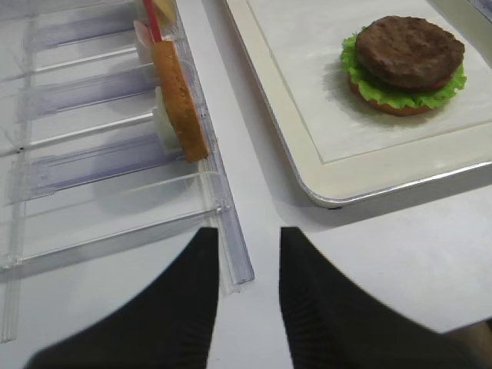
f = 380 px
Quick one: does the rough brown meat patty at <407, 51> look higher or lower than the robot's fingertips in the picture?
higher
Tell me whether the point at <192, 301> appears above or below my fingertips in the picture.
below
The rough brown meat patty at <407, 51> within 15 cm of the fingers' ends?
no
